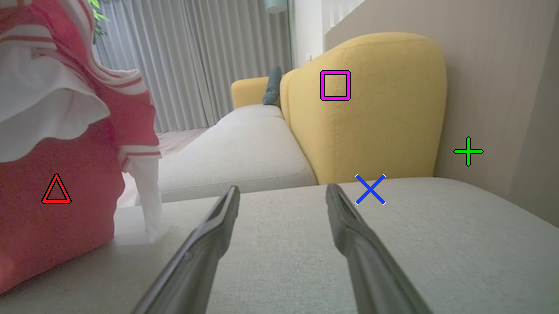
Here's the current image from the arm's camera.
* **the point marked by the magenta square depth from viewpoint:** 513 mm
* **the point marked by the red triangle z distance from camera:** 234 mm
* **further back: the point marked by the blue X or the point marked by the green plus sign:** the point marked by the green plus sign
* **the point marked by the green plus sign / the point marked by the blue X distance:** 292 mm
